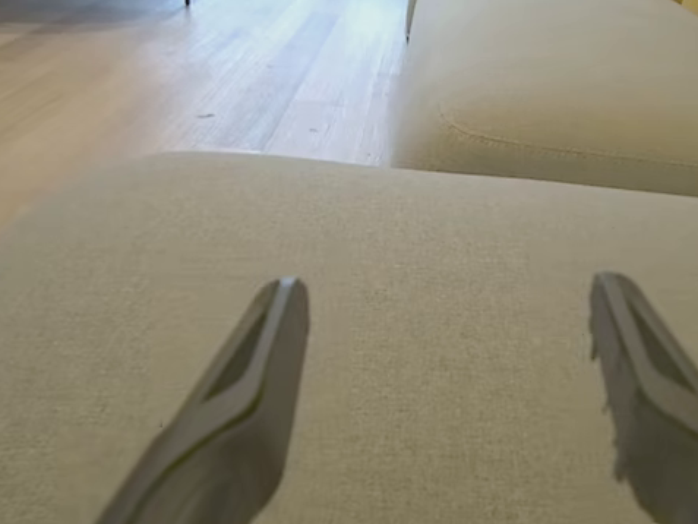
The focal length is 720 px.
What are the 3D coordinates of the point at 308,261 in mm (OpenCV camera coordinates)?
(-20, -1, 379)

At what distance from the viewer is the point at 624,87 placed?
30.40 inches

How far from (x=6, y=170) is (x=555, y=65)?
95.0 cm

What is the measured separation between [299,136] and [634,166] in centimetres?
94.3

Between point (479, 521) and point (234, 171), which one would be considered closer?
point (479, 521)

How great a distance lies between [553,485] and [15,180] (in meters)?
1.199

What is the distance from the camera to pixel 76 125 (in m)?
1.467

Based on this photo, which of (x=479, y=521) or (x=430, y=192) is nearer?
(x=479, y=521)

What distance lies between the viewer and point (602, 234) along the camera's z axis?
16.59 inches

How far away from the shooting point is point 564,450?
10.61 inches

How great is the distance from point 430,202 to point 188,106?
1.268 meters

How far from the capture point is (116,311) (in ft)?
1.133

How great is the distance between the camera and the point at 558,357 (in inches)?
12.40

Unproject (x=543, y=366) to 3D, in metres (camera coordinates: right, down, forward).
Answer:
(0.086, 0.046, 0.310)

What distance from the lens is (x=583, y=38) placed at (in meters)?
0.960

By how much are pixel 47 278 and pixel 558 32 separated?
82.2 cm

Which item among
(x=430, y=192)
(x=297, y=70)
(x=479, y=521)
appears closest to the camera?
(x=479, y=521)

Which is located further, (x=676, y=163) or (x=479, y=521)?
(x=676, y=163)

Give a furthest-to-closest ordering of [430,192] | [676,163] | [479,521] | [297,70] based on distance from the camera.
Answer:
[297,70], [676,163], [430,192], [479,521]

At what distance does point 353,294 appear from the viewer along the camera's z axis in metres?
0.353

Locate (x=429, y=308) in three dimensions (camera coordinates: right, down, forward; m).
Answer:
(0.040, 0.022, 0.345)

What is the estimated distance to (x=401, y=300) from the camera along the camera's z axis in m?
0.352

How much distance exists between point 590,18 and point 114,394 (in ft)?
3.307
